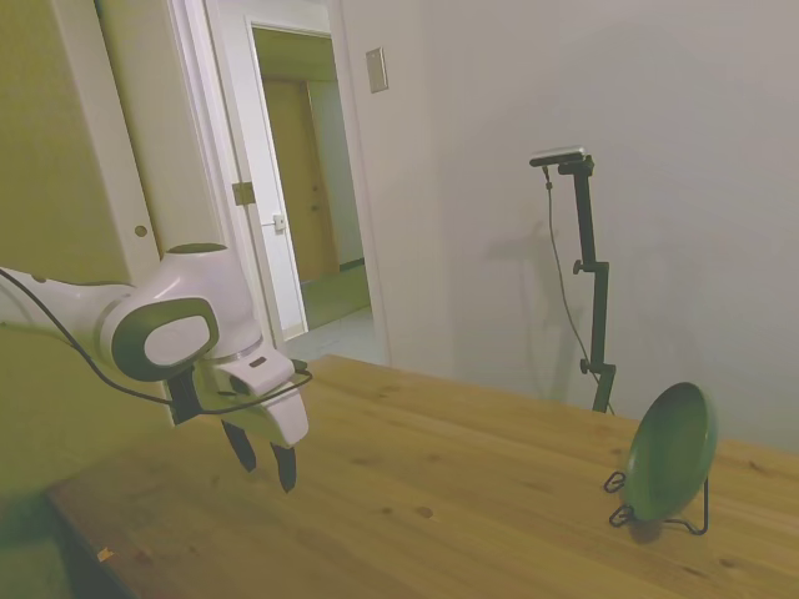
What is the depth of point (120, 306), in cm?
52.7
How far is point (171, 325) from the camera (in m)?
0.519
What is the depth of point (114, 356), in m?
0.510
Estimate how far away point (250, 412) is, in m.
0.635
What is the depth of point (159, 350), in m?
0.514
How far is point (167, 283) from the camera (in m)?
0.541
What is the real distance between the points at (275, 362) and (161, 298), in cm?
15.3
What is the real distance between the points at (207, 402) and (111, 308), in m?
0.223
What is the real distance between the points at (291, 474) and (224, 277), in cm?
29.3
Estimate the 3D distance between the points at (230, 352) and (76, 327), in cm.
16.9
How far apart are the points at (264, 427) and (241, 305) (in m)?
0.160
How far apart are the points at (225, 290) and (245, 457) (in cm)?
28.7
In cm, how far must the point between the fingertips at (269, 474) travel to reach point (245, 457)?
4.5
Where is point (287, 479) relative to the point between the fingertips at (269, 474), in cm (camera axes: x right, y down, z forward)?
3.6, -0.6, -3.8
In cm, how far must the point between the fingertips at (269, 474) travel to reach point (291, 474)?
5.4
